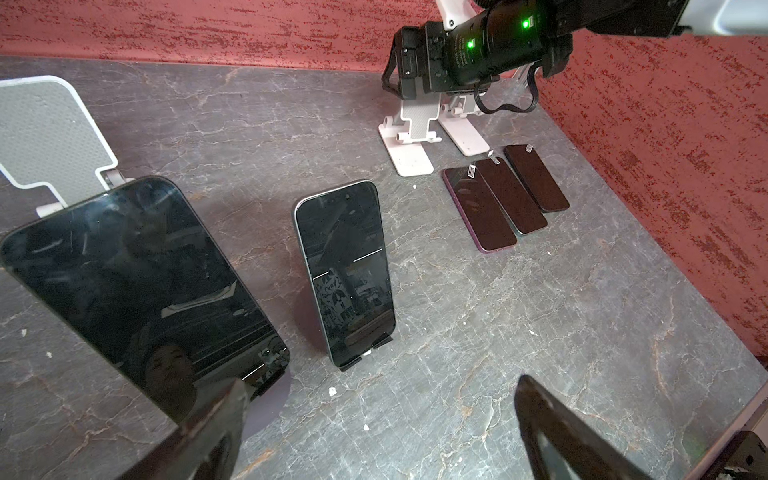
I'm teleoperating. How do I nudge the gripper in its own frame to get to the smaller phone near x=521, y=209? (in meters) 0.23 m right, 0.08 m down and 0.36 m forward
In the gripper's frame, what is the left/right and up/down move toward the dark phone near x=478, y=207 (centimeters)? 15 cm right and 6 cm down
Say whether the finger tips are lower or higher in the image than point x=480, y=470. higher
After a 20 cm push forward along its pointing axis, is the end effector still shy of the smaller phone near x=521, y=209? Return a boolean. true
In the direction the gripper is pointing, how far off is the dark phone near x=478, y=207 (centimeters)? about 34 cm
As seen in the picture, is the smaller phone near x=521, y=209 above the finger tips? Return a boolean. true
